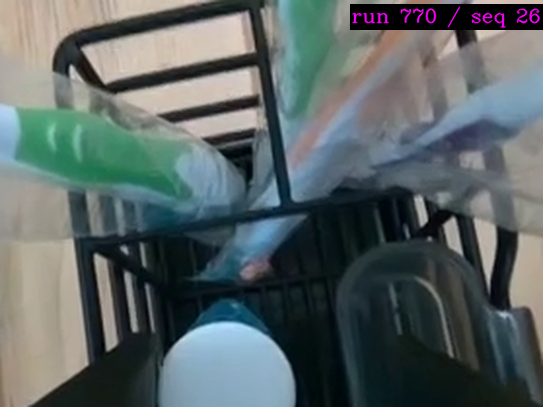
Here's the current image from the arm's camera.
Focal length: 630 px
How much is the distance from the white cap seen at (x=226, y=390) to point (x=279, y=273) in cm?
9.9 cm
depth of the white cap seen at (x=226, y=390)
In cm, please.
9.0 cm
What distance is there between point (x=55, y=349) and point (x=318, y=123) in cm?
13.2 cm
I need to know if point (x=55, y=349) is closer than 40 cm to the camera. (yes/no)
Yes
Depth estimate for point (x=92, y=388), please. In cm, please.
7.8 cm
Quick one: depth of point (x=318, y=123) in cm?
11.7 cm
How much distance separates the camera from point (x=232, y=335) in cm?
9.2 cm
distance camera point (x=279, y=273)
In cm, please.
18.9 cm
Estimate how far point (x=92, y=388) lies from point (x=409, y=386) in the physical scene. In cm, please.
4.5 cm
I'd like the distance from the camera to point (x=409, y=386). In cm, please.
9.3 cm
